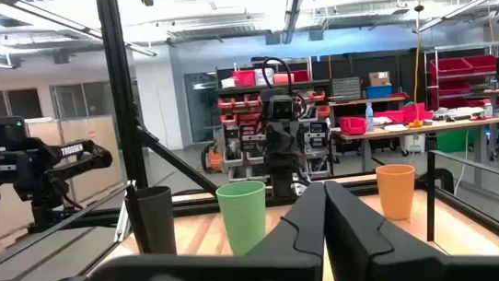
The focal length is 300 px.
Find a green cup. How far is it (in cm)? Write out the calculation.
Position in the image: (246, 220)
Opposite edges: (223, 219), (264, 217)
Size in pixels = √((264 - 223)² + (219 - 217)²) = 41 px
True size ≈ 7.0 cm
Depth = focal length × true size / size in pixels = 300 × 7.0 / 41 = 51.2 cm
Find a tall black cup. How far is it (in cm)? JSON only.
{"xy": [149, 206], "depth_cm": 48.6}
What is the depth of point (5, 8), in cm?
380.5
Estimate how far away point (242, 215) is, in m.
0.491
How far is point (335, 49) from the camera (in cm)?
512.4
